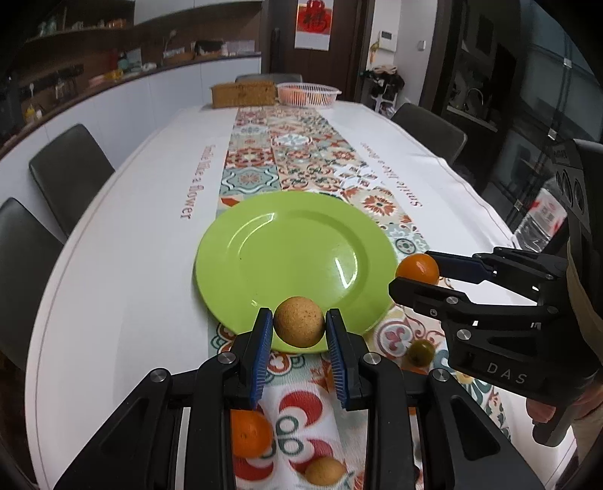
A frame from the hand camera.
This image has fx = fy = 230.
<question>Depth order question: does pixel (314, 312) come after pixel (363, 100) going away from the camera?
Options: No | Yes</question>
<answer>No</answer>
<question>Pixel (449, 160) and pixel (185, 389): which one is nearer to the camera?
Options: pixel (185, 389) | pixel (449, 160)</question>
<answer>pixel (185, 389)</answer>
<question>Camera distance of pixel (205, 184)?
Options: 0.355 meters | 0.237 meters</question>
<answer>0.355 meters</answer>
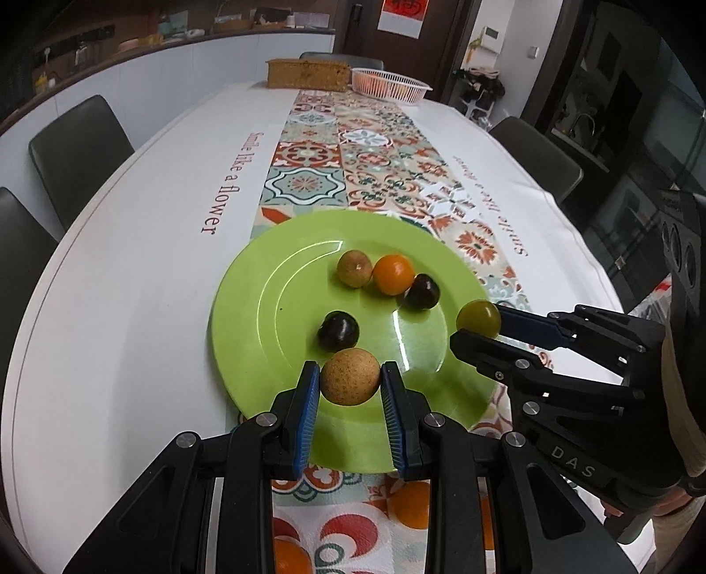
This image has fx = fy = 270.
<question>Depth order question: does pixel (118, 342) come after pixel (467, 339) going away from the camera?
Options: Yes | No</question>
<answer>Yes</answer>
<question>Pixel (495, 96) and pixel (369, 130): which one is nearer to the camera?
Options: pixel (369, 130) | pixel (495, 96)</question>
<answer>pixel (369, 130)</answer>
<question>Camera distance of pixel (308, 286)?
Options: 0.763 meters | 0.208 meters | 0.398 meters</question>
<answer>0.208 meters</answer>
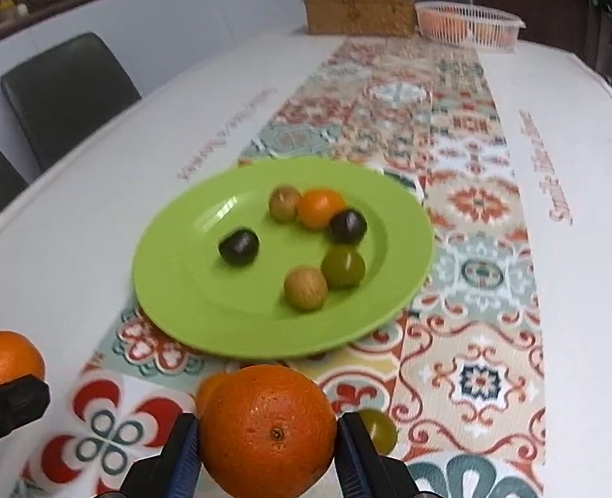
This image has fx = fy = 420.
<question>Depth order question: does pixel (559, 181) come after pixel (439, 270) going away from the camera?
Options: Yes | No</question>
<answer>Yes</answer>
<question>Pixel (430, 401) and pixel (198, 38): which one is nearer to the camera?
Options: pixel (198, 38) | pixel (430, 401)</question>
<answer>pixel (430, 401)</answer>
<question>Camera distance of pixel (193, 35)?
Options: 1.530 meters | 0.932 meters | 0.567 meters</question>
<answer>1.530 meters</answer>
